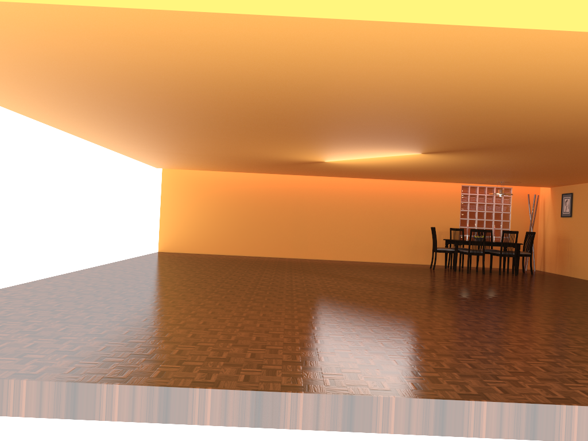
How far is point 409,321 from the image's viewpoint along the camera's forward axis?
422 cm

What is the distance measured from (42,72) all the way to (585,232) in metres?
8.95

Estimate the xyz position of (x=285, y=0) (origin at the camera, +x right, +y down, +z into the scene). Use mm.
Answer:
(-38, -1005, 2323)

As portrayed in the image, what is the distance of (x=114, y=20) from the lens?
248cm

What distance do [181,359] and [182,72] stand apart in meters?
1.80

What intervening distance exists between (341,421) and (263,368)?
528 millimetres

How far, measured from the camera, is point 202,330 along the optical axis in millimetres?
3506

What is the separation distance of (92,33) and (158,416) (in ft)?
6.40

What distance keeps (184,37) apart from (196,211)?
822cm

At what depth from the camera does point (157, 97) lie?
4075 millimetres

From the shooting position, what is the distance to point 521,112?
398 centimetres

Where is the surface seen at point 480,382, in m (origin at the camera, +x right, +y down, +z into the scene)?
(0.96, 0.83, 2.62)

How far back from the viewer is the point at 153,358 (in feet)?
9.10

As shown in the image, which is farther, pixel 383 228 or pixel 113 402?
pixel 383 228

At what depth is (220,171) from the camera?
10717 millimetres

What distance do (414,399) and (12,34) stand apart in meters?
2.78

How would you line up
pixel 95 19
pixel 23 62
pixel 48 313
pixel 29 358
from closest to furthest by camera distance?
pixel 95 19 → pixel 29 358 → pixel 23 62 → pixel 48 313

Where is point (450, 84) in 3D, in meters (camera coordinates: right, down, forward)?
(1.01, -0.88, 3.30)

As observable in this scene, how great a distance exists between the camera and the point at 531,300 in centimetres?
587

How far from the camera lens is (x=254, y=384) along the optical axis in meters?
2.41

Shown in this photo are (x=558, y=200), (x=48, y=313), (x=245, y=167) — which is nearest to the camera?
(x=48, y=313)

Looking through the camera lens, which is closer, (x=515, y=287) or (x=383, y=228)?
(x=515, y=287)
